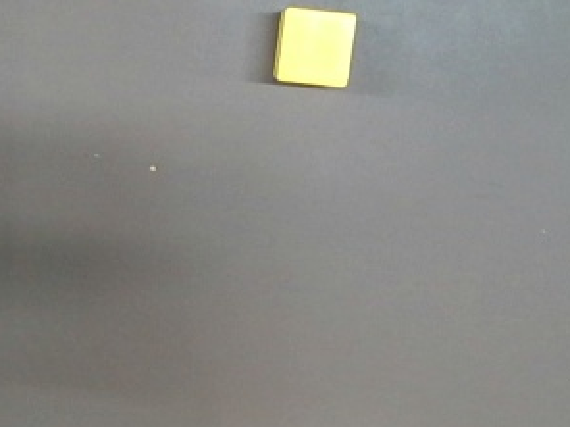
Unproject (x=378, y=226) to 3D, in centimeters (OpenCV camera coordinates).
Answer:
(7.2, 1.0, 59.8)

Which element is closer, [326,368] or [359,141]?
[359,141]

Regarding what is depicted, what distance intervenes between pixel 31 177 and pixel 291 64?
222 mm

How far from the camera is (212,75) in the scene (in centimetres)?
56.5

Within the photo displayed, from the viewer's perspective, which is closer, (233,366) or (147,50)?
(147,50)

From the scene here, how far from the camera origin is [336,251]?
1.972ft

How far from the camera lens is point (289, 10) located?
1.695 ft

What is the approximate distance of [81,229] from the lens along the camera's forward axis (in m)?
0.585

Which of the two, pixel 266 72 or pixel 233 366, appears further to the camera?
pixel 233 366

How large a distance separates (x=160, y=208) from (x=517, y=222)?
280 mm

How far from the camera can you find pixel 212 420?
2.063ft

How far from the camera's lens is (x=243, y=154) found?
1.901ft

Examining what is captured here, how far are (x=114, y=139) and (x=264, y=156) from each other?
0.383ft

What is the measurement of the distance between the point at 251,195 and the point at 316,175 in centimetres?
5.3

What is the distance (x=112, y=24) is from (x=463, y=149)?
282 mm

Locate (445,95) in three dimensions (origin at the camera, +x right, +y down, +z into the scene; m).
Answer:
(0.119, -0.089, 0.578)

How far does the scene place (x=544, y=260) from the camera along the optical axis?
612mm

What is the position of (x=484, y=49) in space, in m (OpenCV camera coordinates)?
(0.146, -0.121, 0.572)

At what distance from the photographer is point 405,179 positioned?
591 millimetres

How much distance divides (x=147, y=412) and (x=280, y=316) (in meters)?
0.143

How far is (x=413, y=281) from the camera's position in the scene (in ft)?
2.003
